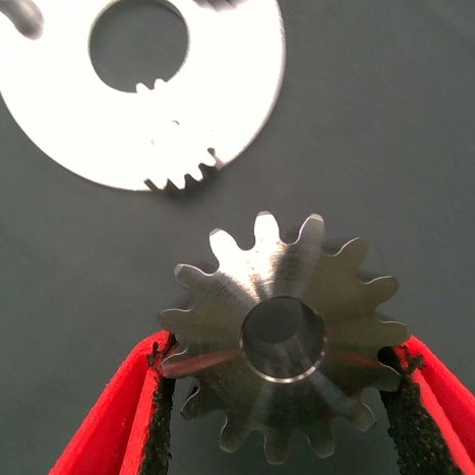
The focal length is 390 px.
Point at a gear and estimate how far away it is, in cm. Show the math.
Location: (276, 389)
Edge pixels: (179, 340), (407, 335)
Size in pixels = sqrt((407 - 179)^2 + (340 - 335)^2) = 228 px
Physical size ≈ 4.4 cm
Distance = focal length * physical size / size in pixels = 390 * 4.4 / 228 = 7.5 cm
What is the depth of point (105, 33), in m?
0.189
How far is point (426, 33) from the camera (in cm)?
19.0
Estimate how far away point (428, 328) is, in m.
0.194
